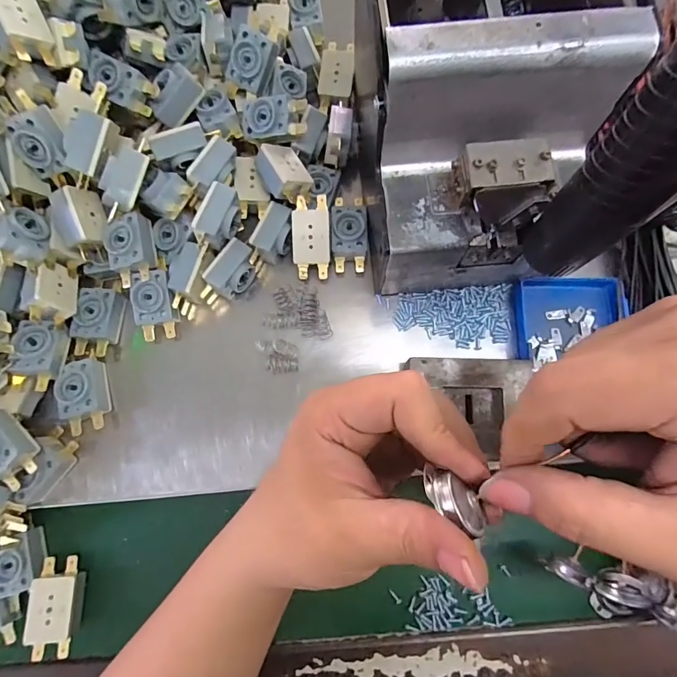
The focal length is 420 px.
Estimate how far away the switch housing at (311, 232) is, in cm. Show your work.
Edge pixels: (302, 195), (304, 280)
True size: about 6.2 cm
Apparent size = sqrt((304 - 302)^2 + (280 - 195)^2) = 85 px
Distance = focal length * true size / apparent size = 420 * 6.2 / 85 = 30.6 cm
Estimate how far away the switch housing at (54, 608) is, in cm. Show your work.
Edge pixels: (52, 556), (37, 662)
True size: about 7.1 cm
Apparent size = sqrt((52 - 37)^2 + (662 - 556)^2) = 107 px
Distance = focal length * true size / apparent size = 420 * 7.1 / 107 = 27.9 cm
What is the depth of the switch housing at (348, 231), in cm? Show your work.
Edge pixels: (340, 198), (342, 273)
True size: about 5.6 cm
Apparent size = sqrt((342 - 340)^2 + (273 - 198)^2) = 75 px
Distance = focal length * true size / apparent size = 420 * 5.6 / 75 = 31.4 cm
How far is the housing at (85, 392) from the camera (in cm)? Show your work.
Edge pixels: (79, 359), (79, 435)
True size: about 5.2 cm
Apparent size = 435 - 359 = 76 px
Distance = focal length * true size / apparent size = 420 * 5.2 / 76 = 28.7 cm
